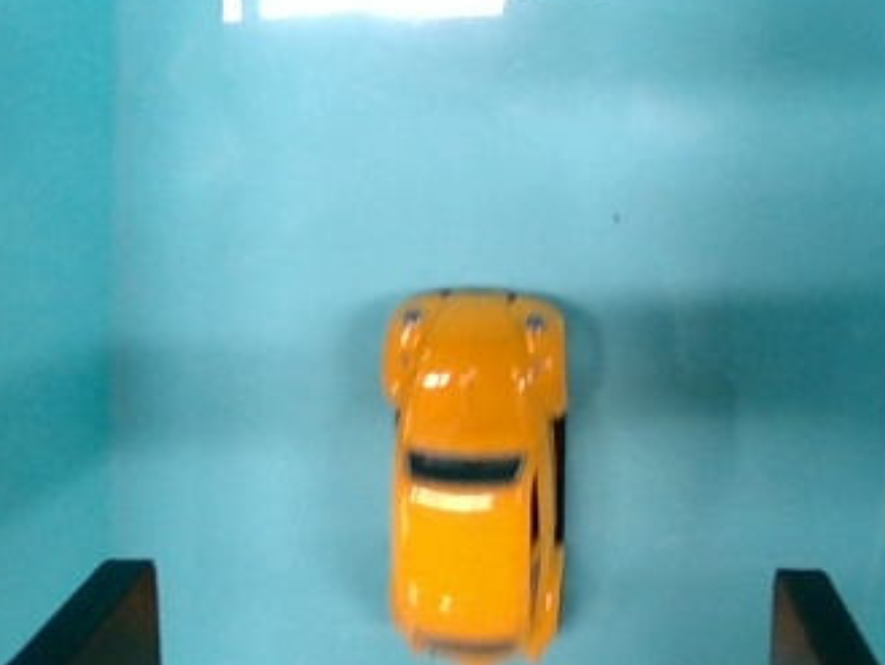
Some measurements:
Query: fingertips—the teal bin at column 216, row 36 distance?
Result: ~17.0cm.
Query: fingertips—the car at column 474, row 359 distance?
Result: ~9.9cm.
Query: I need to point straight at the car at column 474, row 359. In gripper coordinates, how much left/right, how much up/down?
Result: Left 0.4cm and up 2.3cm.
